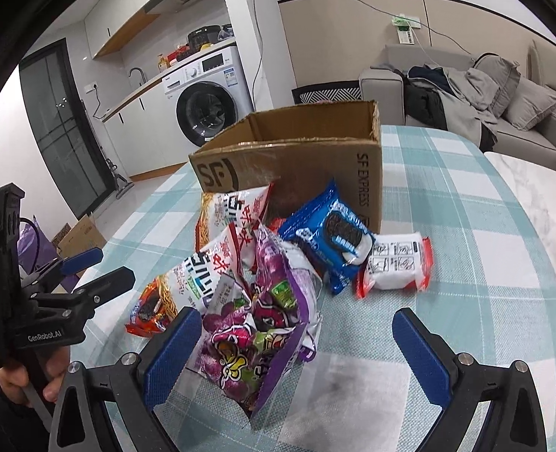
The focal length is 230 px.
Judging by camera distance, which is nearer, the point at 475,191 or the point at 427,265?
the point at 427,265

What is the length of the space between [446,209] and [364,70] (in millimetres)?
1327

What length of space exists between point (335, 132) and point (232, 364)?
0.30 metres

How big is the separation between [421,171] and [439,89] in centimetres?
92.2

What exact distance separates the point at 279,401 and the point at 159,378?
104 mm

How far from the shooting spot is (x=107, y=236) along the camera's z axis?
1499 millimetres

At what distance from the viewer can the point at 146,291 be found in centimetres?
20.6

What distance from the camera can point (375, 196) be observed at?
18.4cm

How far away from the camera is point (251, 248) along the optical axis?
0.706 ft

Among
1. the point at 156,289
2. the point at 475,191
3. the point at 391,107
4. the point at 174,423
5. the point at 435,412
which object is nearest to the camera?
the point at 435,412

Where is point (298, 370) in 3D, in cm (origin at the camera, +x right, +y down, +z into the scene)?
(1.3, 10.3, 14.2)

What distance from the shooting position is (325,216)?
0.565 ft

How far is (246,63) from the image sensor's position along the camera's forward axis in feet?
3.58

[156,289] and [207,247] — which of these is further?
[156,289]

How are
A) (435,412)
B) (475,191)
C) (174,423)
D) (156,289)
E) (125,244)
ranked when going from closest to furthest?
(435,412), (174,423), (156,289), (475,191), (125,244)

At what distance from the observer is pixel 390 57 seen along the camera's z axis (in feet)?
3.58

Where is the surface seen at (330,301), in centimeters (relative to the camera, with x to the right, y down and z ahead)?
(4.3, 6.1, 18.0)

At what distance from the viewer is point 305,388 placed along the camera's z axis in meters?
0.13

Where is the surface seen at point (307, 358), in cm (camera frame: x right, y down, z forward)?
(1.8, 8.8, 13.5)

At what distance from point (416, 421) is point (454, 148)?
0.45 metres

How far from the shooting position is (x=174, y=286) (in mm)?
166

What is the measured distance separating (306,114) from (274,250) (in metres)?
0.23
